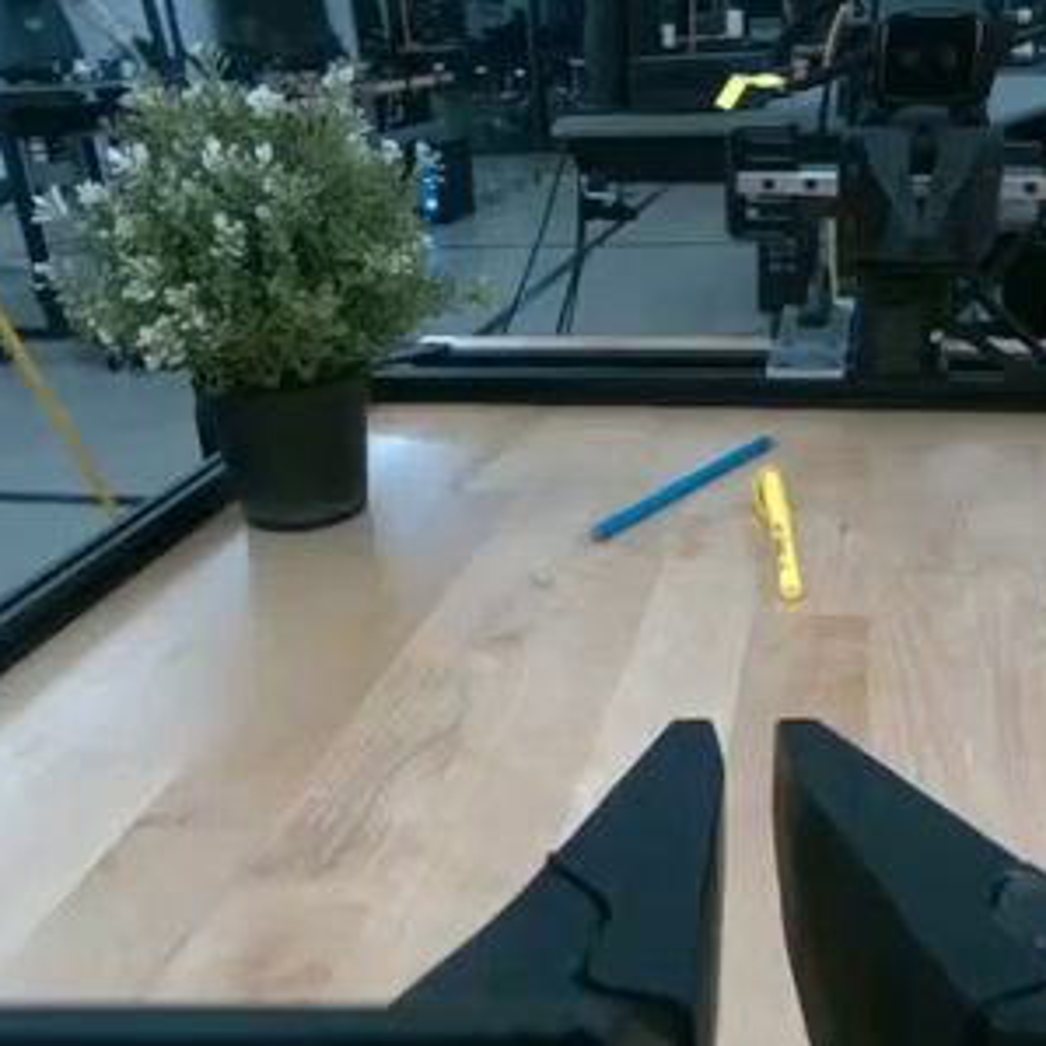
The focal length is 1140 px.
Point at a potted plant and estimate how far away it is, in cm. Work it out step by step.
Location: (239, 271)
Endpoints: (174, 366), (404, 161)
Apparent size = √((404 - 174)² + (366 - 161)²) = 308 px
Physical size ≈ 14.2 cm
Distance from the camera = focal length · physical size / apparent size = 1140 · 14.2 / 308 = 52.6 cm
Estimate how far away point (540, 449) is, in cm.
68.4
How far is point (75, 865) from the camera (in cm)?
35.0
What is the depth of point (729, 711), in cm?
41.4
